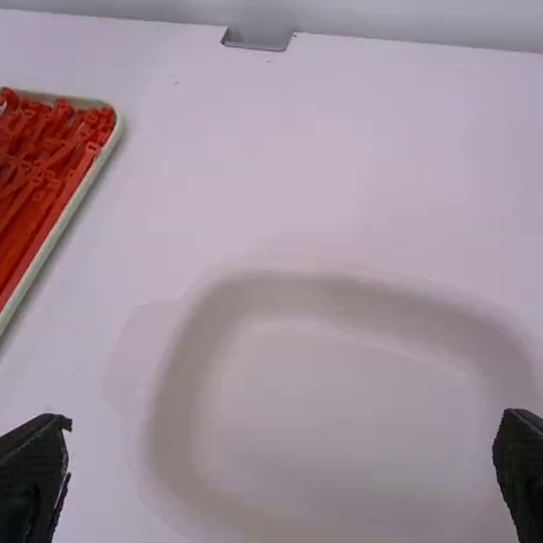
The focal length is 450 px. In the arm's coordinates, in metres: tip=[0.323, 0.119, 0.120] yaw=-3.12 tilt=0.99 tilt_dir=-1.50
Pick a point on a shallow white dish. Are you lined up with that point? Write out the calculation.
Shallow white dish: pixel (349, 287)
Where the gripper would land if lowered vertically: (311, 497)
Gap right in the picture ≈ 0.025 m
Gap up in the picture ≈ 0.102 m
Picture right, in the arm's axes = (cos(yaw), sin(yaw)) = (cos(-3.12), sin(-3.12)) = (-1.000, -0.022)
Picture up, in the arm's axes = (-sin(yaw), cos(yaw)) = (0.022, -1.000)
Move = gap right × picture right + gap up × picture up = 0.025 × (-1.000, -0.022) + 0.102 × (0.022, -1.000) = (-0.023, -0.103) m
Target = tip + move = (0.323, 0.119) + (-0.023, -0.103) = (0.300, 0.016) m
Length of the move = √((-0.023)² + (-0.103)²) = 0.106 m
Lined up (within 0.02 m)? 0.106 ≥ 0.02, so no
